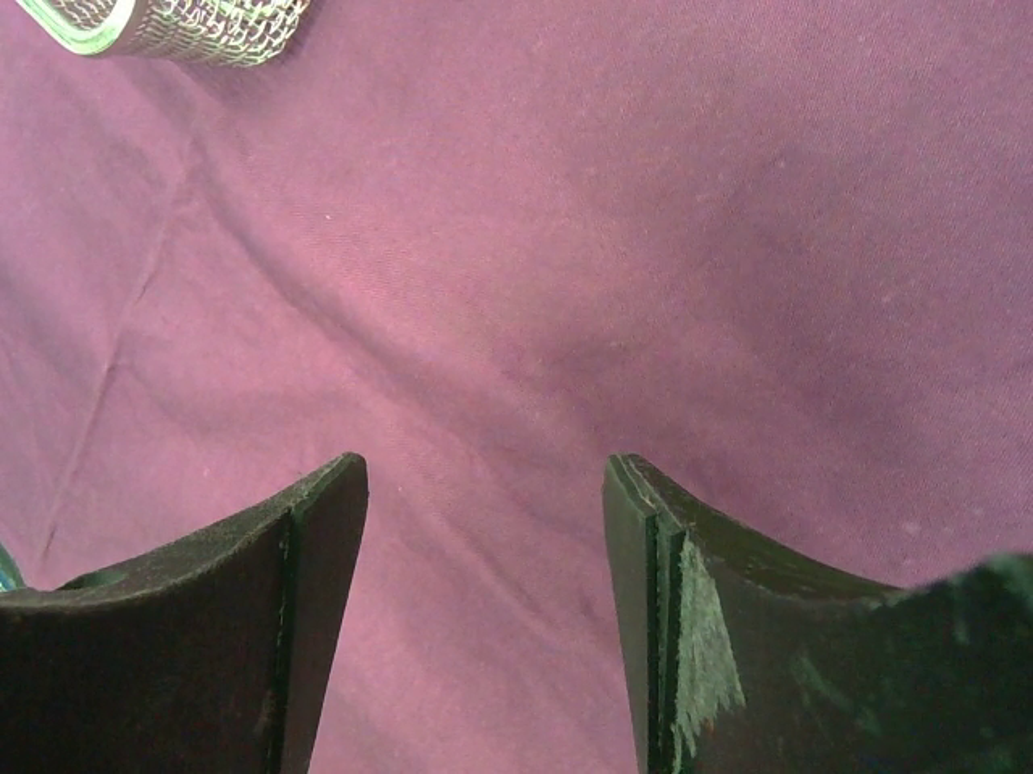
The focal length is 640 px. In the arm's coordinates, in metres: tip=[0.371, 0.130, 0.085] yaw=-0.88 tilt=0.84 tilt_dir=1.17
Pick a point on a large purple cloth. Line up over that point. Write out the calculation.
Large purple cloth: pixel (481, 245)
Going straight down, the gripper lands at: (581, 416)
Gap right in the image ≈ -0.036 m
Gap up in the image ≈ 0.055 m
Image right, in the arm's axes = (cos(yaw), sin(yaw)) = (cos(-0.88), sin(-0.88)) = (0.637, -0.771)
Image up, in the arm's axes = (-sin(yaw), cos(yaw)) = (0.771, 0.637)
Move = gap right × image right + gap up × image up = -0.036 × (0.637, -0.771) + 0.055 × (0.771, 0.637) = (0.019, 0.063) m
New position = tip + move = (0.371, 0.130) + (0.019, 0.063) = (0.390, 0.193) m
Length of the move = √(0.019² + 0.063²) = 0.066 m
Lined up before the move (within 0.02 m)? 0.066 ≥ 0.02, so no
